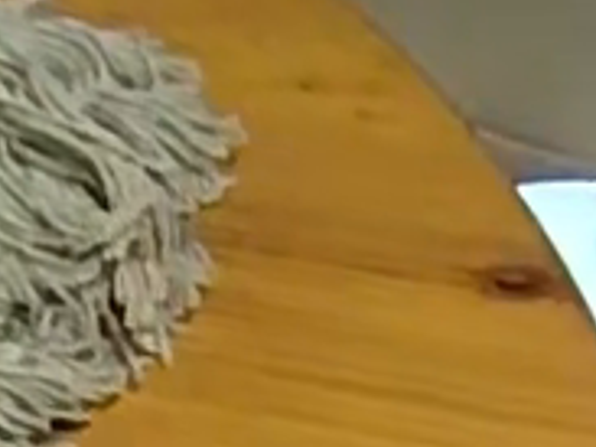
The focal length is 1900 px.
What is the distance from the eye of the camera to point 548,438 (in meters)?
0.50

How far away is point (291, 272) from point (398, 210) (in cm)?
4.0

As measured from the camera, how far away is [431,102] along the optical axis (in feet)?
2.04

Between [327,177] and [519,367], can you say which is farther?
[327,177]

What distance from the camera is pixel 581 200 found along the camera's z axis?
1.10 m

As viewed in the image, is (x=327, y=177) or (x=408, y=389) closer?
(x=408, y=389)

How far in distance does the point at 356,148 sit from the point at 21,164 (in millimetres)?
140

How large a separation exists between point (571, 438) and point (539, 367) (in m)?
0.03

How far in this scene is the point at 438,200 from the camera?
0.57 metres

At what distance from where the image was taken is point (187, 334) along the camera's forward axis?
0.53 m

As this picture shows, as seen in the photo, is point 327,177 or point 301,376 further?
point 327,177

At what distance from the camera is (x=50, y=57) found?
50.1 centimetres

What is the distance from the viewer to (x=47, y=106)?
492 mm

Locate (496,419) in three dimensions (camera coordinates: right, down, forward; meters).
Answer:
(0.053, 0.052, 0.507)

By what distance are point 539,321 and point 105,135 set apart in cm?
13.8

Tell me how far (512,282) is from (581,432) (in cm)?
6.6

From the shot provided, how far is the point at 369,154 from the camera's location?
0.59 m

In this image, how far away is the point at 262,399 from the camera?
0.51 m

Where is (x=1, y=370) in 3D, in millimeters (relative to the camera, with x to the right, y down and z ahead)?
(-75, 37, 477)

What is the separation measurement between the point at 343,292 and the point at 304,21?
0.15 m

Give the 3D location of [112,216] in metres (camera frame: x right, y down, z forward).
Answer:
(-0.048, -0.002, 0.487)
